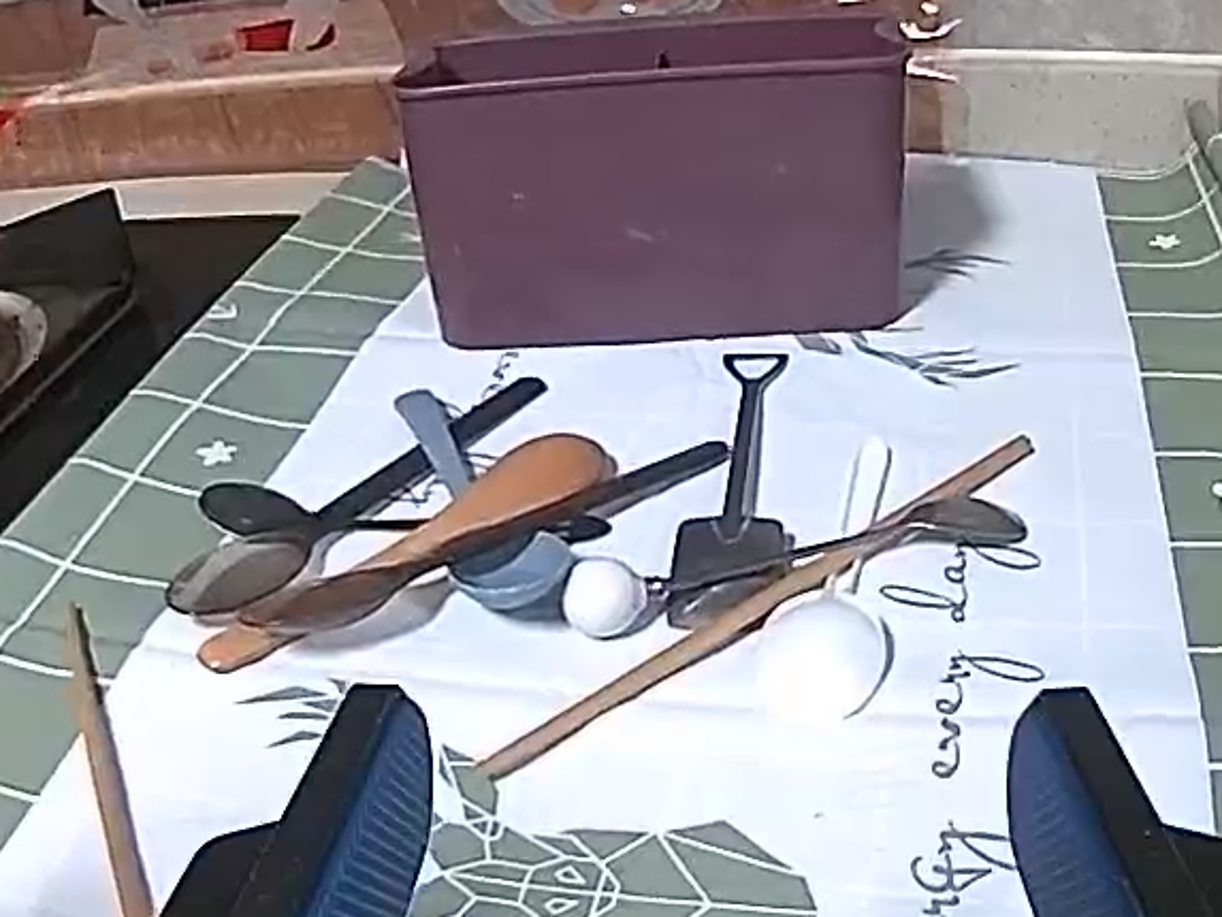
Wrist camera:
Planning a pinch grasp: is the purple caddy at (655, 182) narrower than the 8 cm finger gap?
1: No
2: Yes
1: No
